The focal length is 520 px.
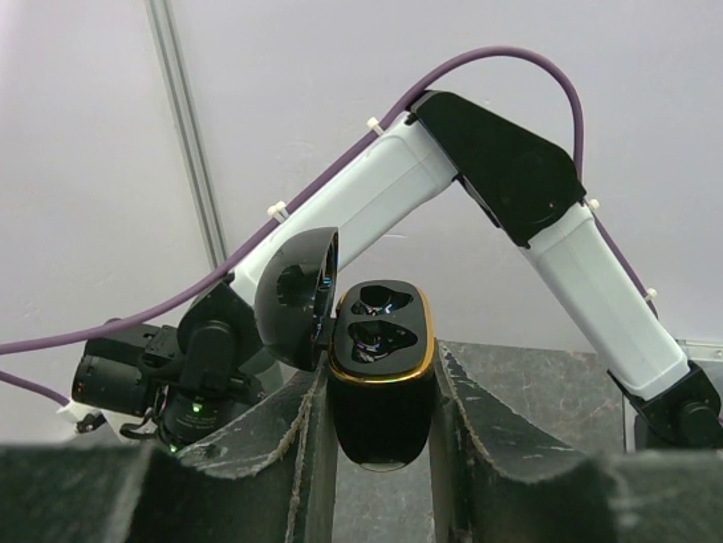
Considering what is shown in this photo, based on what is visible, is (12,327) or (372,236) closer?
(372,236)

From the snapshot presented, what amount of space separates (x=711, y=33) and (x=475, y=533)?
75.0cm

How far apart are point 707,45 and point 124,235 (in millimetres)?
860

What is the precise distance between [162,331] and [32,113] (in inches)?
18.77

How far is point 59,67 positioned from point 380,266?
0.546 meters

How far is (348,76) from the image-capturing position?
31.79 inches

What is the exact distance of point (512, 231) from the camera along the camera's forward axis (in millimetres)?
362

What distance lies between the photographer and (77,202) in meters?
0.773

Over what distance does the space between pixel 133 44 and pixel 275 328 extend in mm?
897

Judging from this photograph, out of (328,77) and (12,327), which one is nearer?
(12,327)

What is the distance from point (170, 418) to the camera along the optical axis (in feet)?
1.331

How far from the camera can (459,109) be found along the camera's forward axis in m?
0.334

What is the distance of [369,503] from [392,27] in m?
0.636

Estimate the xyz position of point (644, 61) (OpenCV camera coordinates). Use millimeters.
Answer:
(360, -267, 644)

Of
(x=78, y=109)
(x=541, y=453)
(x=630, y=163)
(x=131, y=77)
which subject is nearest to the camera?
(x=541, y=453)

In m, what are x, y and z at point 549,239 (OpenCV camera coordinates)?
(0.134, -0.023, 0.362)

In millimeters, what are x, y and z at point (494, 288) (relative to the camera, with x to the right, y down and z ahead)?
(214, 28, 824)

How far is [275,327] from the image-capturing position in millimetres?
114

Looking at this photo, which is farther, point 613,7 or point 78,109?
point 78,109

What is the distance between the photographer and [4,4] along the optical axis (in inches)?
26.80

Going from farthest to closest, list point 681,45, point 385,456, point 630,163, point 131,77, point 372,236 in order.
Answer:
point 131,77 > point 630,163 > point 681,45 > point 372,236 > point 385,456

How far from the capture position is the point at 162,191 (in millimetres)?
916

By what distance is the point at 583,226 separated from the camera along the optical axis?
0.358 metres
